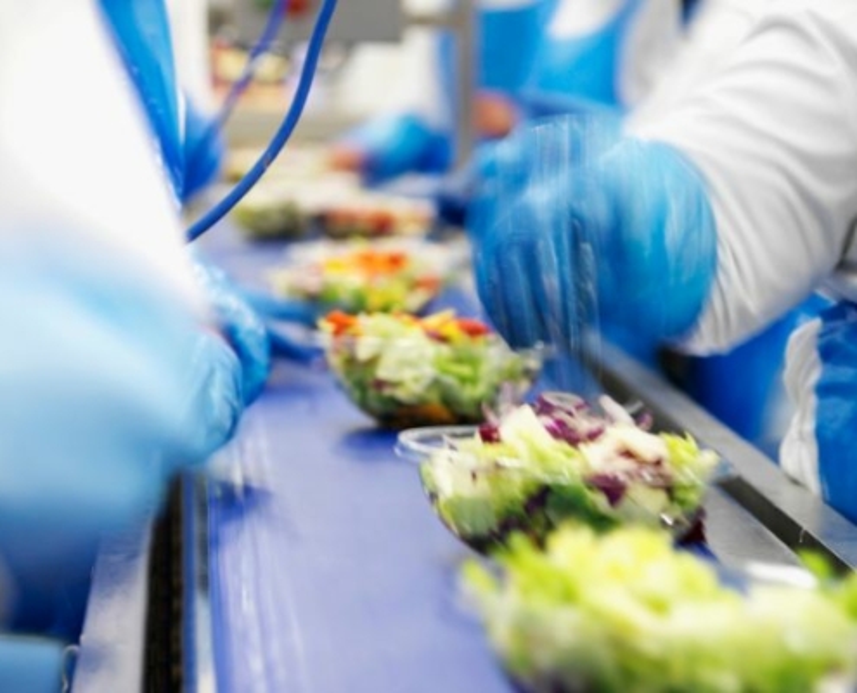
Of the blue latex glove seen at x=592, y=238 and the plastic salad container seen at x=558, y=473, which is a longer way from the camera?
blue latex glove
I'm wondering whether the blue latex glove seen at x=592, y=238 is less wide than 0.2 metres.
Yes.
